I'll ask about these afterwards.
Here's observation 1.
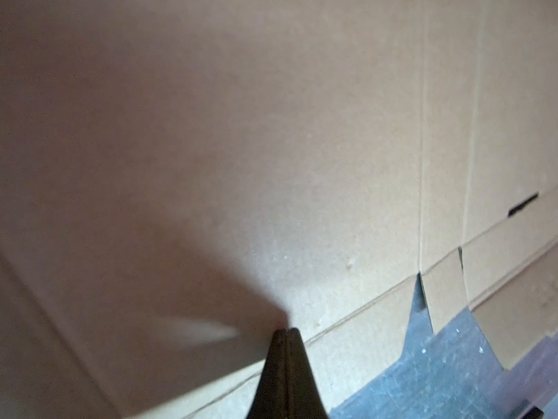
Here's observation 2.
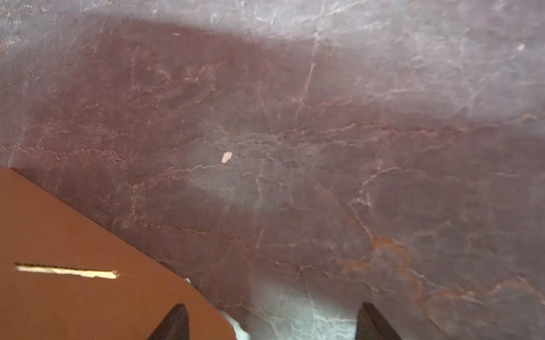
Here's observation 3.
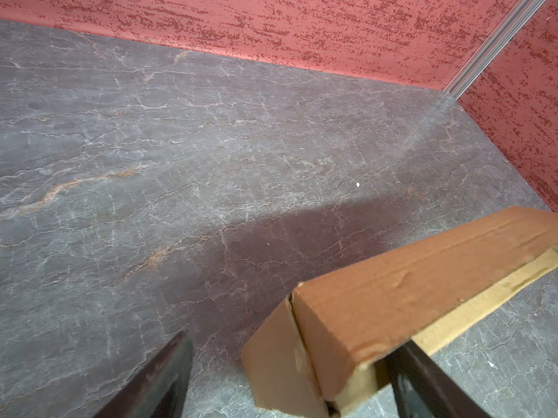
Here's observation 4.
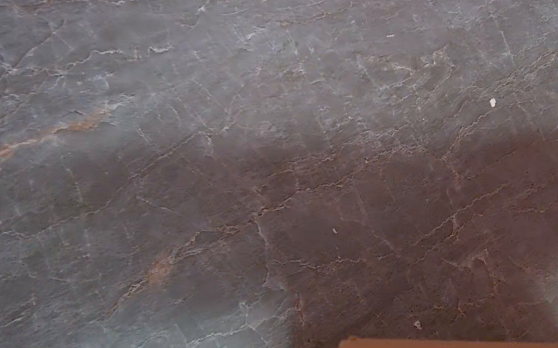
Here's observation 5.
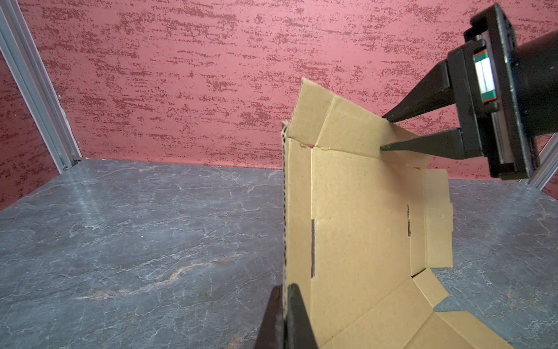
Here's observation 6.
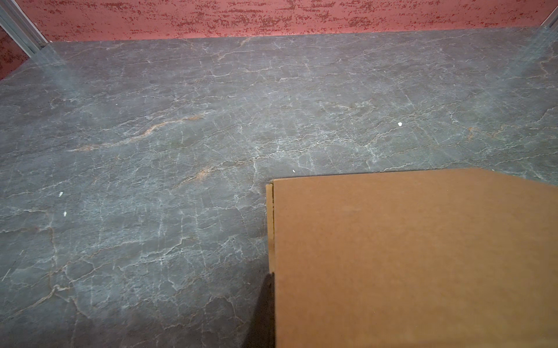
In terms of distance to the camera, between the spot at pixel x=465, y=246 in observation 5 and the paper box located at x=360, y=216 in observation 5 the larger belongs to the spot at pixel x=465, y=246 in observation 5.
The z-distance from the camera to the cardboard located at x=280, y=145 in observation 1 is 2.9 inches.
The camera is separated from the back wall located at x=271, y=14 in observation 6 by 17.1 inches.
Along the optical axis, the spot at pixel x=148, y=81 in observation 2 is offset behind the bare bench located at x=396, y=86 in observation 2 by 2.4 inches.
